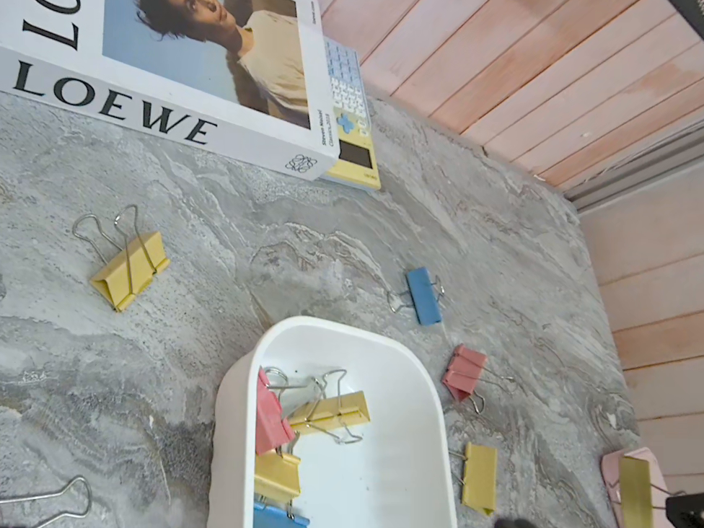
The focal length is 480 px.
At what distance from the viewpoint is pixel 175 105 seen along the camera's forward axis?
32.0 cm

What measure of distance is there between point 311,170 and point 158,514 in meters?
0.275

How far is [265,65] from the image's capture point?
38.9 cm

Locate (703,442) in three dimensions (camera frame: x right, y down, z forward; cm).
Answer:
(43.9, 21.5, 72.5)

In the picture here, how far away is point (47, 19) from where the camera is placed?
0.883 ft

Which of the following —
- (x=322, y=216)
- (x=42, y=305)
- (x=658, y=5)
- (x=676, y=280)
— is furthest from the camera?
(x=676, y=280)

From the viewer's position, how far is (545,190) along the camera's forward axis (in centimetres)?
77.7

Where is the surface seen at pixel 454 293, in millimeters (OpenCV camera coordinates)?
(99, 29, 533)

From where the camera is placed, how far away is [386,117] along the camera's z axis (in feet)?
1.835

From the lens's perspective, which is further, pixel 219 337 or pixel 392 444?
pixel 392 444

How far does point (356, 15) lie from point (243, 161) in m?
0.225

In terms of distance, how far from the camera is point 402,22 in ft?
1.758

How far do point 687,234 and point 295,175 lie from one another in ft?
2.005

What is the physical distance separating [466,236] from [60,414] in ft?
1.503

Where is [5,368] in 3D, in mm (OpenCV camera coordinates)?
(-186, 53, 230)

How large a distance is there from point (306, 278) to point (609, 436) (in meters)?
0.456

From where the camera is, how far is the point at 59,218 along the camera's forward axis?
0.902ft

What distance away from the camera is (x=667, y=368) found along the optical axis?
29.97 inches

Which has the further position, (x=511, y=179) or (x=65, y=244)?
(x=511, y=179)

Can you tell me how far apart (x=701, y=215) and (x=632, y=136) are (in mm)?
133

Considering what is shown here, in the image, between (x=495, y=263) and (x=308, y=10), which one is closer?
(x=308, y=10)

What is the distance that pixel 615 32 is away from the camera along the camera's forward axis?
0.604m

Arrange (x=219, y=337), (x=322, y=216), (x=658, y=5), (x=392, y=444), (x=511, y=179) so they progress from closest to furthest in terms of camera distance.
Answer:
1. (x=219, y=337)
2. (x=392, y=444)
3. (x=322, y=216)
4. (x=658, y=5)
5. (x=511, y=179)
